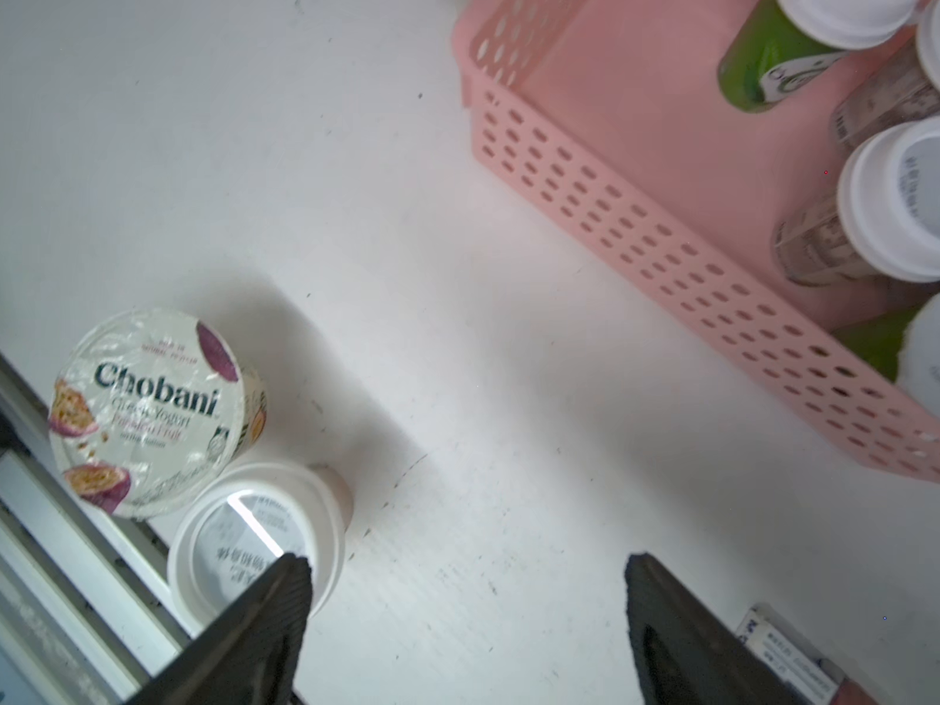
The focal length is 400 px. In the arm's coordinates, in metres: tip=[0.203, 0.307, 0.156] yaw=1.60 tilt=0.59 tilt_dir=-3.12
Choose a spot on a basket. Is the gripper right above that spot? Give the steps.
Basket: at (605, 121)
Where the gripper would land: (454, 471)
Error right in the image ≈ 0.100 m
Error up in the image ≈ 0.217 m
Image right, in the arm's axes = (cos(yaw), sin(yaw)) = (cos(1.60), sin(1.60)) = (-0.029, 1.000)
Image up, in the arm's axes = (-sin(yaw), cos(yaw)) = (-1.000, -0.029)
Move = error right × image right + error up × image up = 0.100 × (-0.029, 1.000) + 0.217 × (-1.000, -0.029) = (-0.220, 0.094) m
Target = tip + move = (0.203, 0.307) + (-0.220, 0.094) = (-0.017, 0.401) m
Distance to move = √((-0.220)² + 0.094²) = 0.239 m
Lined up (within 0.02 m)? 0.239 ≥ 0.02, so no
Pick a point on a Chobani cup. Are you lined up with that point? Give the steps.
Chobani cup: at (158, 407)
Where the gripper would land: (454, 471)
Error right in the image ≈ -0.148 m
Error up in the image ≈ 0.035 m
Image right, in the arm's axes = (cos(yaw), sin(yaw)) = (cos(1.60), sin(1.60)) = (-0.029, 1.000)
Image up, in the arm's axes = (-sin(yaw), cos(yaw)) = (-1.000, -0.029)
Move = error right × image right + error up × image up = -0.148 × (-0.029, 1.000) + 0.035 × (-1.000, -0.029) = (-0.031, -0.149) m
Target = tip + move = (0.203, 0.307) + (-0.031, -0.149) = (0.172, 0.158) m
Distance to move = √((-0.031)² + (-0.149)²) = 0.152 m
Lined up (within 0.02 m)? 0.152 ≥ 0.02, so no
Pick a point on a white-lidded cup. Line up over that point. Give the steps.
White-lidded cup: at (919, 214)
Where the gripper would land: (454, 471)
Error right in the image ≈ 0.211 m
Error up in the image ≈ 0.120 m
Image right, in the arm's axes = (cos(yaw), sin(yaw)) = (cos(1.60), sin(1.60)) = (-0.029, 1.000)
Image up, in the arm's axes = (-sin(yaw), cos(yaw)) = (-1.000, -0.029)
Move = error right × image right + error up × image up = 0.211 × (-0.029, 1.000) + 0.120 × (-1.000, -0.029) = (-0.126, 0.208) m
Target = tip + move = (0.203, 0.307) + (-0.126, 0.208) = (0.077, 0.515) m
Distance to move = √((-0.126)² + 0.208²) = 0.243 m
Lined up to begin with (within 0.02 m)? 0.243 ≥ 0.02, so no
